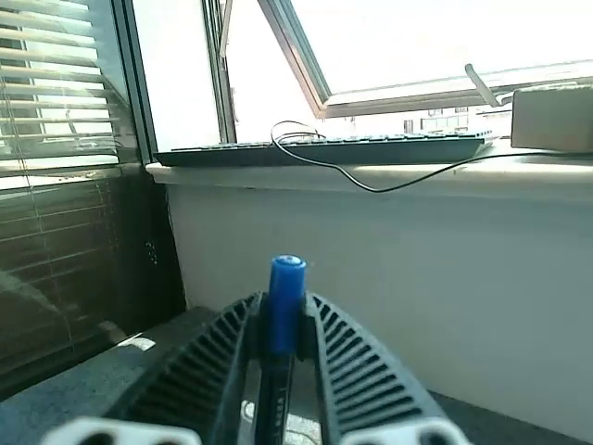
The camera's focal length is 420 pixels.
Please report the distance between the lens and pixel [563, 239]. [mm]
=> Somewhere near 355 millimeters.
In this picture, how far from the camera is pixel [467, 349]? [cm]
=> About 44.4 centimeters from the camera.
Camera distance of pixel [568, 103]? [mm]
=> Approximately 319 millimeters.
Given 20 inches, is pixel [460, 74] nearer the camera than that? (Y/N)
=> N.
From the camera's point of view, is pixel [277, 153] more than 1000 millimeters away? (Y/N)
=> N.
